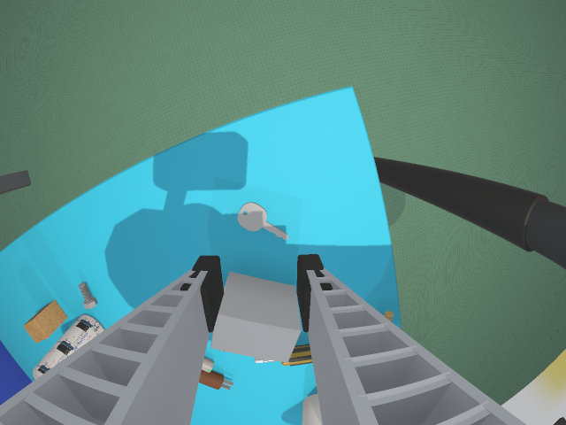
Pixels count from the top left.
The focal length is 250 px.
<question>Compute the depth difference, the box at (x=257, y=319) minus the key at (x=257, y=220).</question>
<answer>roughly -45 mm</answer>
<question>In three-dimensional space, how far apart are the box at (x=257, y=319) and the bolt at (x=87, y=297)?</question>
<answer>roughly 247 mm</answer>
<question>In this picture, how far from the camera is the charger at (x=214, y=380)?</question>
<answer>roughly 279 mm</answer>
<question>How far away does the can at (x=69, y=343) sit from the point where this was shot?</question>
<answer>roughly 208 mm</answer>
